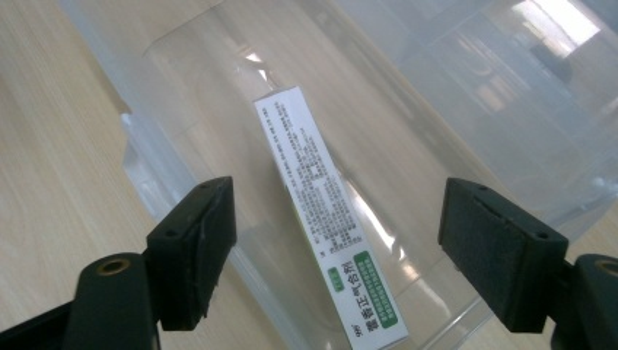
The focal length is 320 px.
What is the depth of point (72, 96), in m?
0.28
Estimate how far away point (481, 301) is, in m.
0.24
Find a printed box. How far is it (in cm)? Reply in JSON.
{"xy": [328, 219], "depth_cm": 15.8}
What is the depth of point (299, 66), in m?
0.29
